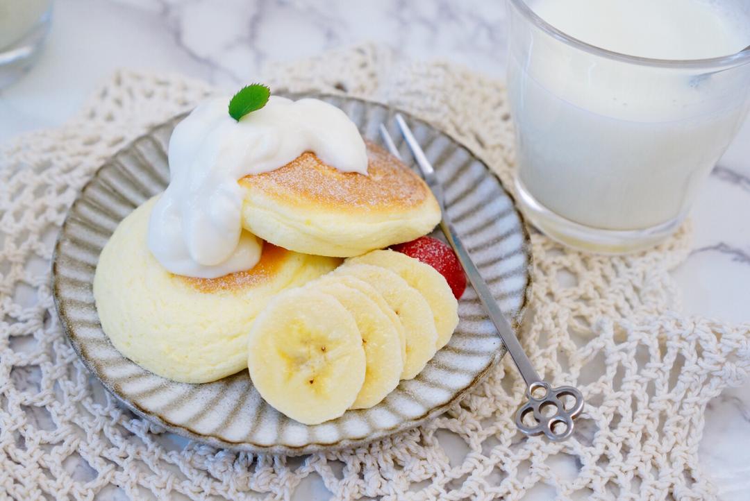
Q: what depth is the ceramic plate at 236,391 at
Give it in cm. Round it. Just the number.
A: 40
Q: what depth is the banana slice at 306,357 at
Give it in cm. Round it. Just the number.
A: 39
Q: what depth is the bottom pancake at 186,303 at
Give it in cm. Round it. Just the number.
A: 41
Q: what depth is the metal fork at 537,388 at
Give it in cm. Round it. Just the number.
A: 40
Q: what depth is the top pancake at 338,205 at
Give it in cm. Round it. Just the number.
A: 41
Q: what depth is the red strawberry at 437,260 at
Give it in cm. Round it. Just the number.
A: 43
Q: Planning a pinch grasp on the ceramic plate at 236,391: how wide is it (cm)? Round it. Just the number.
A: 16
